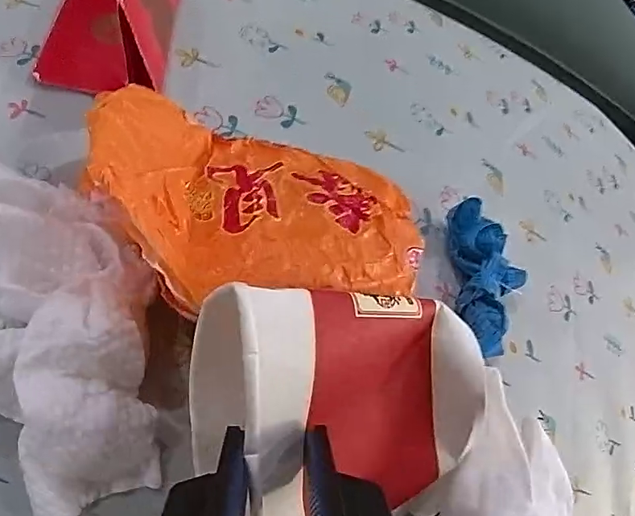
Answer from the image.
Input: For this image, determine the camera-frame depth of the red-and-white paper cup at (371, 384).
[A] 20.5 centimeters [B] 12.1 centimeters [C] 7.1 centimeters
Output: B
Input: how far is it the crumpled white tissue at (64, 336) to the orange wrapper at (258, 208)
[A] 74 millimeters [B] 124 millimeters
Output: A
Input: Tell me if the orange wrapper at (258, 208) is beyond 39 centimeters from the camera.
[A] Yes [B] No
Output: B
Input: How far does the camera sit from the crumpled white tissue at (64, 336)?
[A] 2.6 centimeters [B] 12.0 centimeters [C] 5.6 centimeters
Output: B
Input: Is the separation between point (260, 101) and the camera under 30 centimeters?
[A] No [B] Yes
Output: B
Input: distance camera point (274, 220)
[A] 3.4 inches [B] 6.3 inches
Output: B
